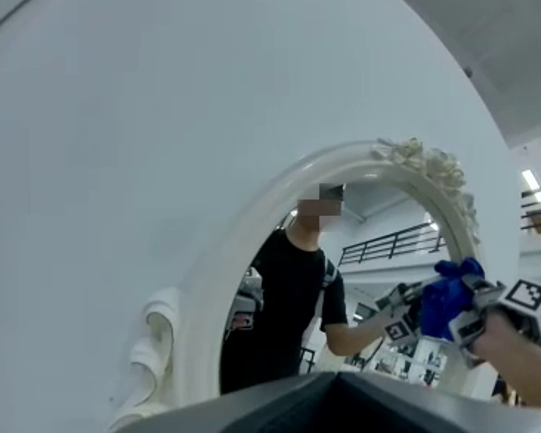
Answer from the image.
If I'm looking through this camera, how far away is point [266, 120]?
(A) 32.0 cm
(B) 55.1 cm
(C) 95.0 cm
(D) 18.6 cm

(A) 32.0 cm

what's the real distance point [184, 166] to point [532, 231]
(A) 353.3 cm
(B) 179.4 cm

(A) 353.3 cm

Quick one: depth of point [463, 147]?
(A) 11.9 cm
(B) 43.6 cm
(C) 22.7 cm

(B) 43.6 cm

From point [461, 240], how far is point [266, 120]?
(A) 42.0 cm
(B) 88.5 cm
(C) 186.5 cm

(A) 42.0 cm

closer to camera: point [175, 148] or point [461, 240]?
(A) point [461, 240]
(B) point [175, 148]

(B) point [175, 148]

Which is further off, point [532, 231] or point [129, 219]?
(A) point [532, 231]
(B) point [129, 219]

(A) point [532, 231]

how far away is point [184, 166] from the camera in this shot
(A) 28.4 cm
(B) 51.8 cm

(A) 28.4 cm

